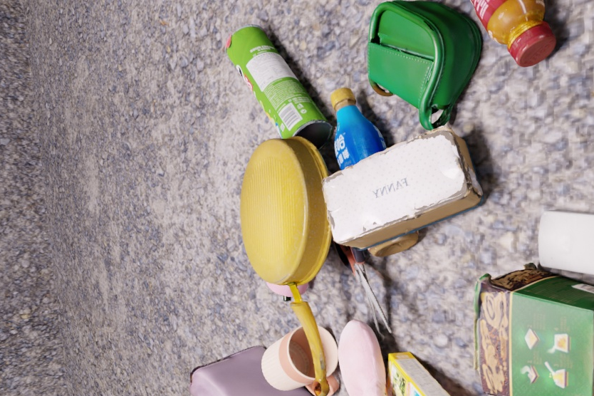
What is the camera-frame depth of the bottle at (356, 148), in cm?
81.3
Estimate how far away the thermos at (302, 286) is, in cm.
94.6
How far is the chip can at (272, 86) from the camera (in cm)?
95.6
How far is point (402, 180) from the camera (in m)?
0.693
